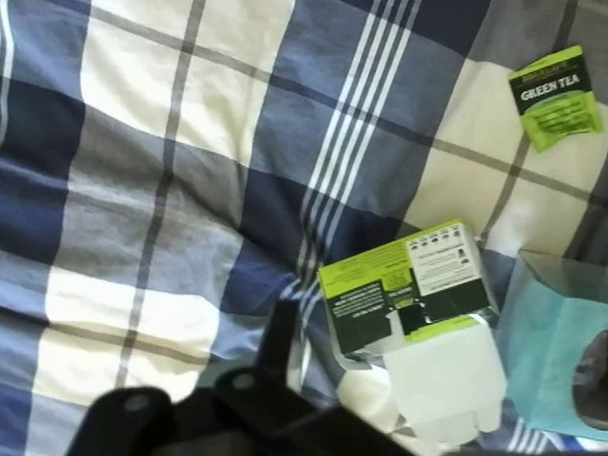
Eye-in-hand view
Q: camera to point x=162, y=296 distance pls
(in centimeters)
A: Maybe 56.9 centimeters.
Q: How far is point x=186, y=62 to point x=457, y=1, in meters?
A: Straight line: 0.231 meters.
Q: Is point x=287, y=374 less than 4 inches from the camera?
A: nope
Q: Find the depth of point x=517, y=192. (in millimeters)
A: It's about 533 millimeters away.
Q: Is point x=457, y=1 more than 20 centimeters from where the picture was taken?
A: yep
